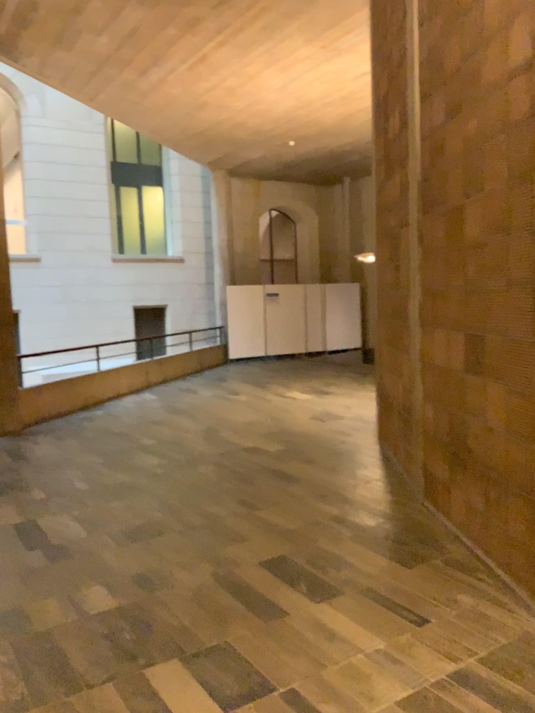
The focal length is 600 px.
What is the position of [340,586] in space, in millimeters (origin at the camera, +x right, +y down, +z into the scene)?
(392, 1230, 3208)

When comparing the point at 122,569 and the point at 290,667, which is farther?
the point at 122,569

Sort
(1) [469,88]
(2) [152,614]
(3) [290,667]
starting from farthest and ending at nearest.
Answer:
(1) [469,88], (2) [152,614], (3) [290,667]

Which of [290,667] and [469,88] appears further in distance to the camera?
[469,88]

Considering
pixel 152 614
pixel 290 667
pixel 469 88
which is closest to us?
pixel 290 667

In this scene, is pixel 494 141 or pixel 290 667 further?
pixel 494 141

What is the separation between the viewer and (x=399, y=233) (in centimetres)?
456

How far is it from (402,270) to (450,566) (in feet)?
7.27

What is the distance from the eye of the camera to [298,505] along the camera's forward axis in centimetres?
445

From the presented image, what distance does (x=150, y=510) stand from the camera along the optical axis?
14.6 feet

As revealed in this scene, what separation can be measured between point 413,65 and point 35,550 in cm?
411

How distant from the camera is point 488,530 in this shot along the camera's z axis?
3.26 meters

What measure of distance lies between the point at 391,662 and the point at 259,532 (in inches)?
60.6

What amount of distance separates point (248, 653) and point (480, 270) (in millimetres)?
2249

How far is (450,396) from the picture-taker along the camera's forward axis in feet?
12.4

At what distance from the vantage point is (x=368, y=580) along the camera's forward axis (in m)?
3.26

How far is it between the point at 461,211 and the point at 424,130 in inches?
36.2

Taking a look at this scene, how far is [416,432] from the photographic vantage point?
448 centimetres

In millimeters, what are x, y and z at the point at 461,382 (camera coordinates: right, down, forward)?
(1162, 154, 3595)

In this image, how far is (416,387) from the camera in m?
4.45

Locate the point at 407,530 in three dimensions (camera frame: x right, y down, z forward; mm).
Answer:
(919, 1138, 3923)

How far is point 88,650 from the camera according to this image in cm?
270

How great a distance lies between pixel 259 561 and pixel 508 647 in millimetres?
1444
